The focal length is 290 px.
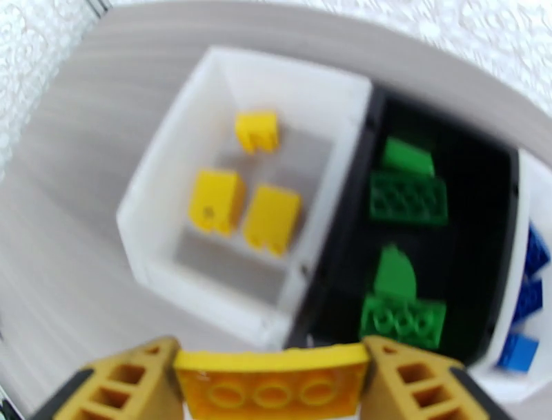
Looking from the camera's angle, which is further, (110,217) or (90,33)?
(90,33)

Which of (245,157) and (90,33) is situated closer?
(245,157)

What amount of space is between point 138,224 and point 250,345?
0.124 m

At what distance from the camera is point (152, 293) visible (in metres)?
0.229

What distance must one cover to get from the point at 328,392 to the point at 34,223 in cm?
37.8

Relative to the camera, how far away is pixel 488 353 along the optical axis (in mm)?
116

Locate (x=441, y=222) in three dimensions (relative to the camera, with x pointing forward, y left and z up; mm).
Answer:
(191, -126, -8)

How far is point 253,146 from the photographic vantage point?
0.235 metres

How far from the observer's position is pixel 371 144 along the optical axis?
15.3 cm

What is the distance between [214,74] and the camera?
19.1cm

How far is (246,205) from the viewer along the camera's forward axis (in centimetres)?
23.5

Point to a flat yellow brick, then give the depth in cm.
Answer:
(272,394), 8.4 cm

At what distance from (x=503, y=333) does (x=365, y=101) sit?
169 mm

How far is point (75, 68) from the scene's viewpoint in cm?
33.1

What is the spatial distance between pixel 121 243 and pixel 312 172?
7.36 inches

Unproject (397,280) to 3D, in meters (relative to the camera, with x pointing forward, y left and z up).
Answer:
(0.175, -0.081, -0.045)

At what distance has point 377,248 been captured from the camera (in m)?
0.212

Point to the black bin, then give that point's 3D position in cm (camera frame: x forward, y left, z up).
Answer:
(477, 227), at (17.4, -15.1, -1.2)

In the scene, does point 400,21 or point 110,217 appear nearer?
point 110,217
